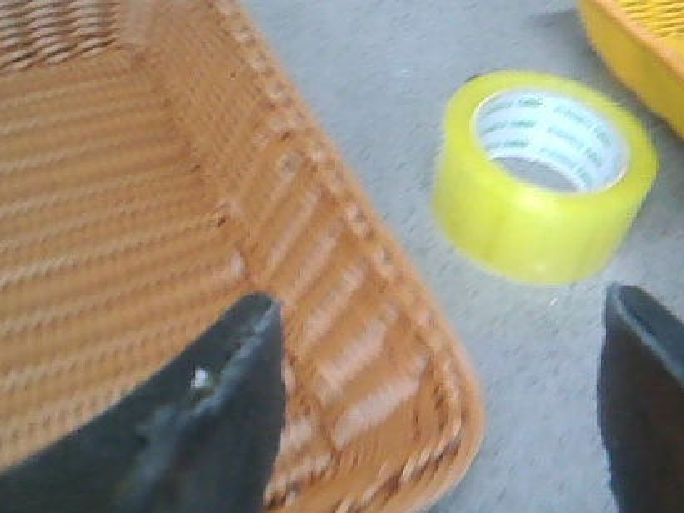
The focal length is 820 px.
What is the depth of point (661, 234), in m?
0.443
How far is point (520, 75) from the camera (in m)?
0.445
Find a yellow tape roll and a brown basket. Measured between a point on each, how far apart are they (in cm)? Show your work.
Yellow tape roll: at (530, 232), depth ≈ 38.2 cm
Brown basket: at (123, 170), depth ≈ 37.9 cm
Gap in the image plane ≈ 18.9 cm
Depth gap = 38.2 − 37.9 = 0.3 cm
Straight-line distance = √(gap in the image plane² + depth gap²) = √(18.9² + 0.3²) = 18.9 cm
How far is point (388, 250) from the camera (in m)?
0.308
